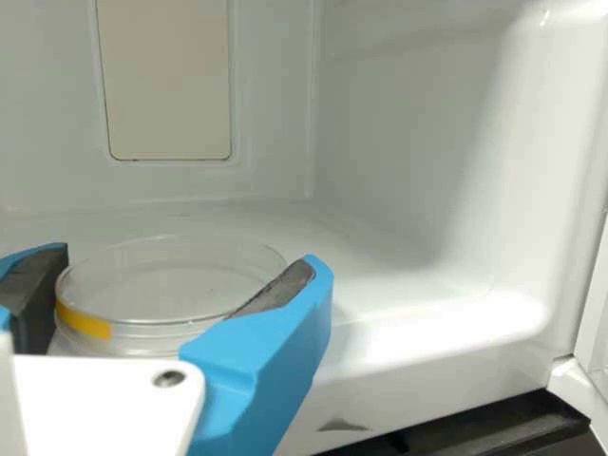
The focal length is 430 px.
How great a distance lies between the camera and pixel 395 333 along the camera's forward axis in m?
0.150

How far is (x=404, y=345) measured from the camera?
14.4 cm

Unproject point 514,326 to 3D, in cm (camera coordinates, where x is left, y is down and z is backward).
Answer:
(-7.6, 3.6, -15.5)

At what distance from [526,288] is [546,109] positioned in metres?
0.067

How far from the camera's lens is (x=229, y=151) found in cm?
31.8

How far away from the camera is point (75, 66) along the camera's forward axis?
268 millimetres

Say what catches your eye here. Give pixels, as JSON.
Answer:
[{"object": "clear round petri dish", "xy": [172, 275]}, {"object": "cabinet floor", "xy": [379, 257]}]

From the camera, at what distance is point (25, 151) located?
0.887 feet

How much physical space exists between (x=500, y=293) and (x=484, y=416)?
0.159 ft

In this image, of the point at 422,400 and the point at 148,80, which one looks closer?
the point at 422,400

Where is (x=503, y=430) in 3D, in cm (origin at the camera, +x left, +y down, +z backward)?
(-7.6, 7.7, -16.3)

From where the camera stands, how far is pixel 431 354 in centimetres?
14.2

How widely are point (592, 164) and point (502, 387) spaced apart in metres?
0.085

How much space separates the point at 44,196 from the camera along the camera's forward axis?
0.918 feet

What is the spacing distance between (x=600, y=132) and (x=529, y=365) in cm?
8.6

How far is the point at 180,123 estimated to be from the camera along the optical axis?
0.300 meters

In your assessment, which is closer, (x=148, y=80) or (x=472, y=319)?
(x=472, y=319)
